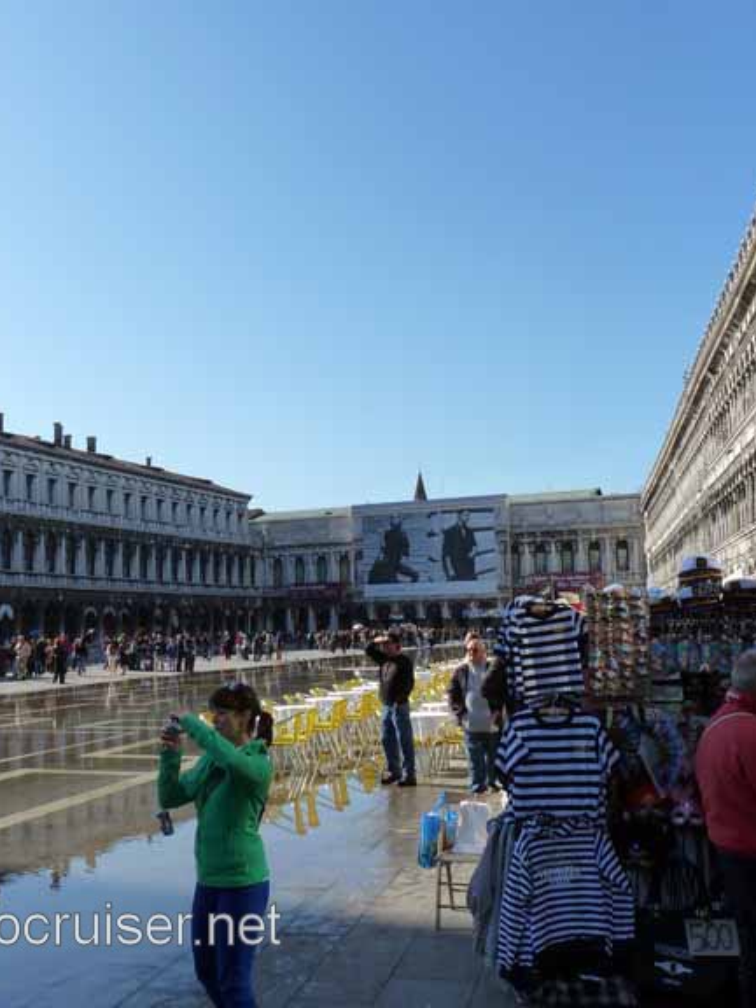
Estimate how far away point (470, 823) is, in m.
6.307
